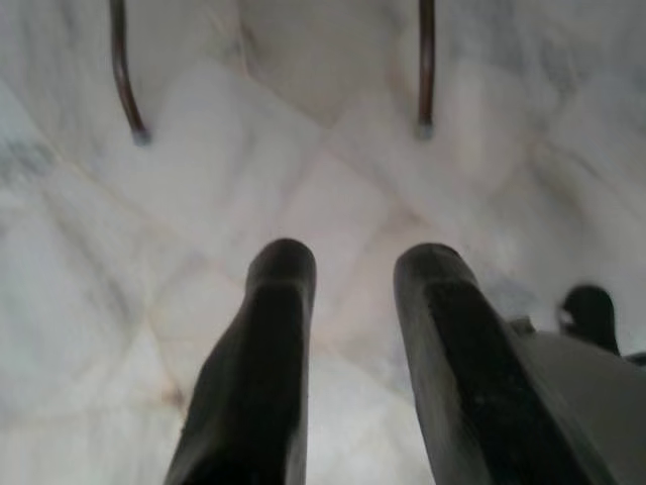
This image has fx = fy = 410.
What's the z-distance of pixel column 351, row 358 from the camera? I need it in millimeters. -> It's 623 mm away.
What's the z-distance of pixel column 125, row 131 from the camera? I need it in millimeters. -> It's 673 mm away.
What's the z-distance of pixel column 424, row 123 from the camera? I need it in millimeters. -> It's 583 mm away.
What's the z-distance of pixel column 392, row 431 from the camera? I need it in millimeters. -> It's 613 mm away.
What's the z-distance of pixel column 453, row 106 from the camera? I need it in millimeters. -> It's 609 mm away.
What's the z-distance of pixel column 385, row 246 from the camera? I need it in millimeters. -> It's 620 mm away.
